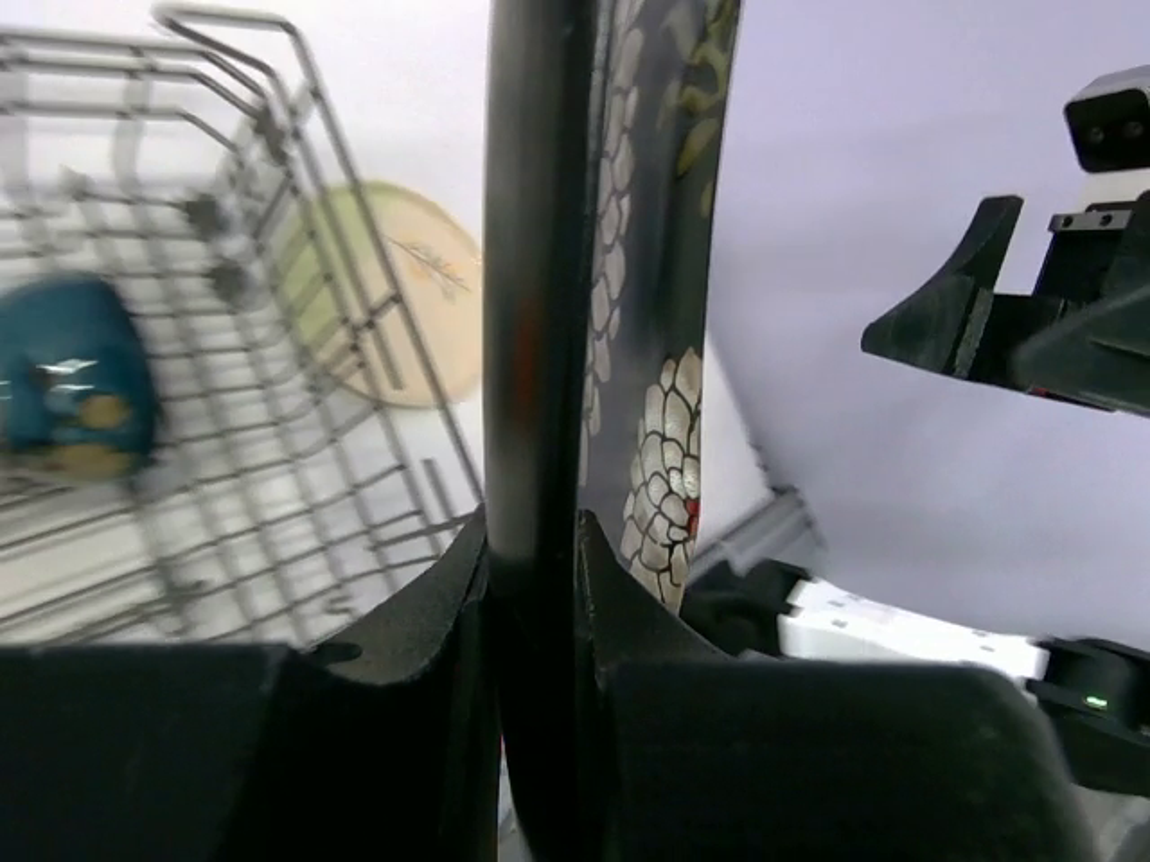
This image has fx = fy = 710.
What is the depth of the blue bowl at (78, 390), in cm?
38.0
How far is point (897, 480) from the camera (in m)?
0.85
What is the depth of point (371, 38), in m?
0.69
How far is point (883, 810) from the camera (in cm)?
2.9
